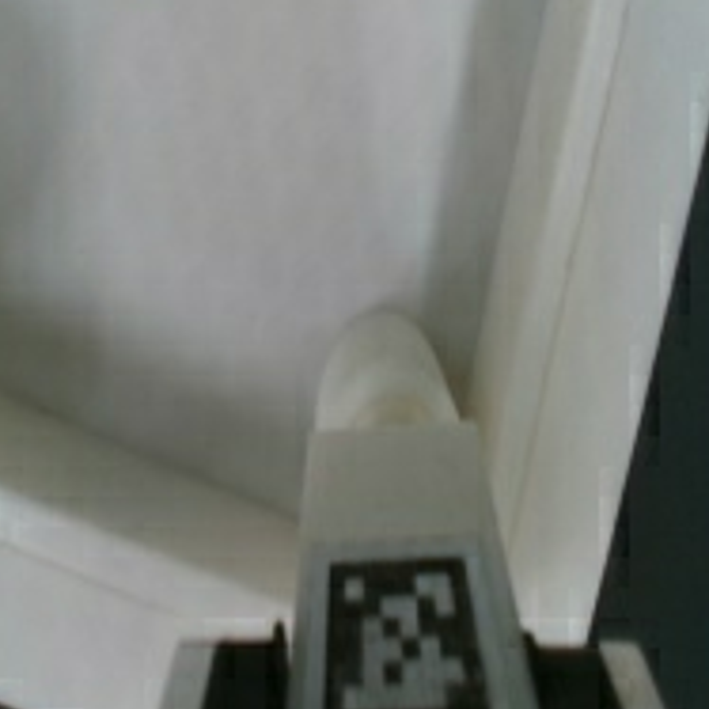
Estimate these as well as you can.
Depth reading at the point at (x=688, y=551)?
0.160 m
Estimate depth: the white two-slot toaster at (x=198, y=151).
No white two-slot toaster in view, so I can't say.
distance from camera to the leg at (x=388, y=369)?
0.121 m
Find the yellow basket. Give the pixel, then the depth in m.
I can't tell, because I don't see any yellow basket.
